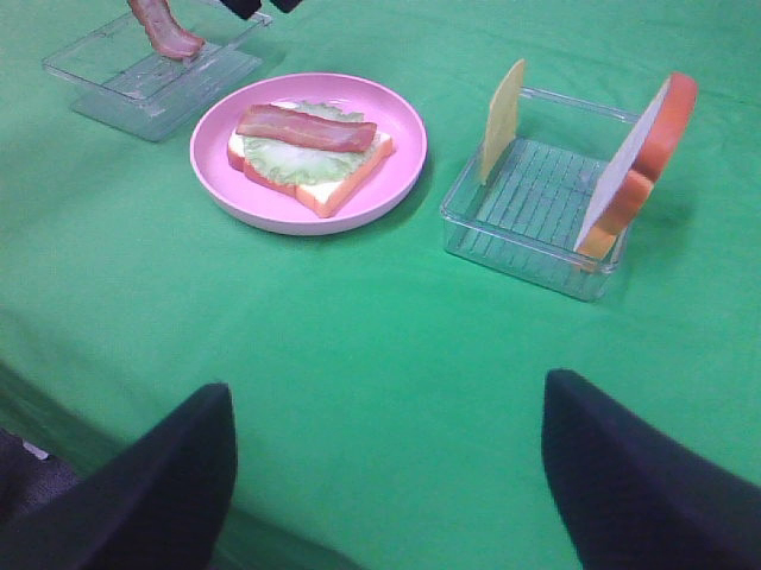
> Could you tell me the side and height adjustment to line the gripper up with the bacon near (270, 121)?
89 mm left; 2 mm up
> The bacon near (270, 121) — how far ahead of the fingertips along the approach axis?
about 439 mm
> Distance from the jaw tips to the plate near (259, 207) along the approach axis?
about 382 mm
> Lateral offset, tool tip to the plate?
94 mm left
